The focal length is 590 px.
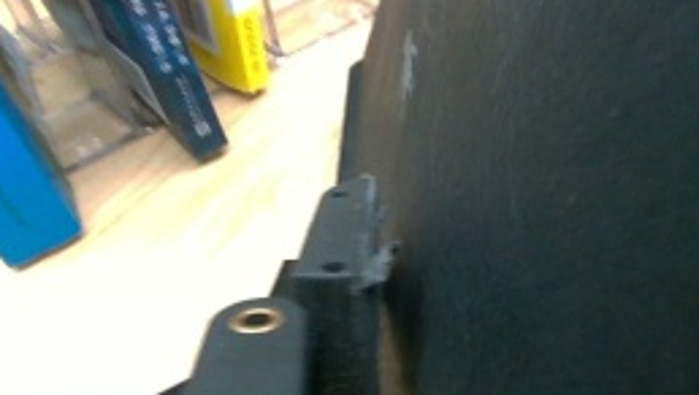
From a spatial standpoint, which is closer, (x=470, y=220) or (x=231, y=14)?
(x=470, y=220)

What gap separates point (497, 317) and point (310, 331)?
2.7cm

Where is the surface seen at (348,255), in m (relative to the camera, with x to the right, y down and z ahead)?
(0.000, 0.009, 0.087)

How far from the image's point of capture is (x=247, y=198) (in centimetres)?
24.8

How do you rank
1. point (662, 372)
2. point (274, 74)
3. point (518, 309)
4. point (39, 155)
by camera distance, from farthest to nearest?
1. point (274, 74)
2. point (39, 155)
3. point (518, 309)
4. point (662, 372)

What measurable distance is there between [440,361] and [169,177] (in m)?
0.20

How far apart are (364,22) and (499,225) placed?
29.3cm

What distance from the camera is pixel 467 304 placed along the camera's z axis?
0.07 metres

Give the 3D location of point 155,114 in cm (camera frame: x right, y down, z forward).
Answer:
(-8.5, -3.6, 27.6)

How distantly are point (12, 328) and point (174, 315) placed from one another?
0.181 ft

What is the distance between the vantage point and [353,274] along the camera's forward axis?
0.08 m

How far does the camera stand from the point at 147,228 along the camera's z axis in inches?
9.48

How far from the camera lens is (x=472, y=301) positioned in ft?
0.24

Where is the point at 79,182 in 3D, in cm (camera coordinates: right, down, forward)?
(-11.4, -0.6, 26.6)

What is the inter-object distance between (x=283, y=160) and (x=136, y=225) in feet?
0.21

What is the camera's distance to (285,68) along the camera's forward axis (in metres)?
0.32

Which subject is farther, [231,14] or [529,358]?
[231,14]

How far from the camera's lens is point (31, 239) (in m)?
0.23

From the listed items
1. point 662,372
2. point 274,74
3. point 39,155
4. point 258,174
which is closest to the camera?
point 662,372

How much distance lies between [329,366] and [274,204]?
0.530 ft

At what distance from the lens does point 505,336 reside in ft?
0.21

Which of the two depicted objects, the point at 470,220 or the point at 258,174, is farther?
the point at 258,174

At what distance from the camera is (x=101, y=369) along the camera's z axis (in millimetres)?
196
